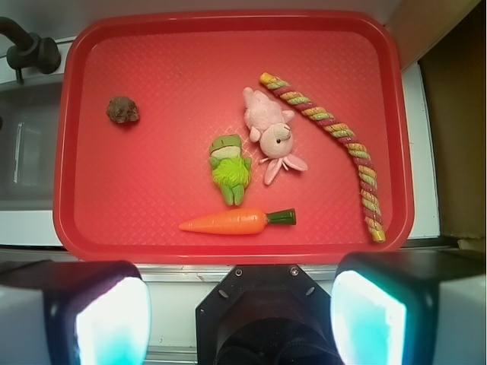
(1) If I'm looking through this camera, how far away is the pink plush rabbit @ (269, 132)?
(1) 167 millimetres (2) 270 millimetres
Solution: 2
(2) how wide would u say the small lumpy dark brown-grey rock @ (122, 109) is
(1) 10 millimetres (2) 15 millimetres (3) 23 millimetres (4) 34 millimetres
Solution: 4
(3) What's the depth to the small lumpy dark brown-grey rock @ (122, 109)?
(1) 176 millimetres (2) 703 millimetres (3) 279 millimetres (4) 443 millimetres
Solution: 3
